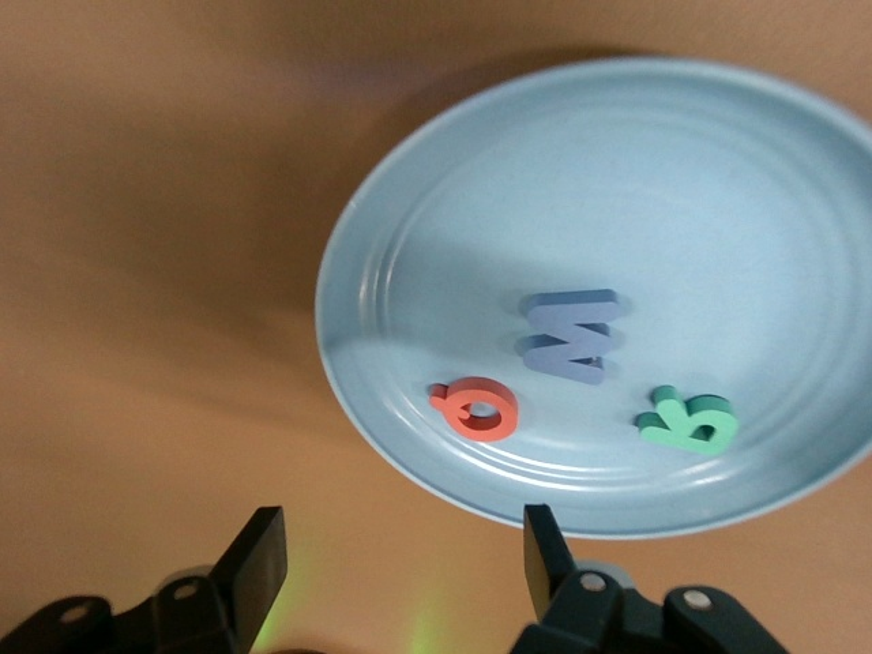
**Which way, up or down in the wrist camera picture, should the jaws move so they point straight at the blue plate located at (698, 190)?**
up

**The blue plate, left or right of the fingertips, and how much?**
right: 8.9 centimeters

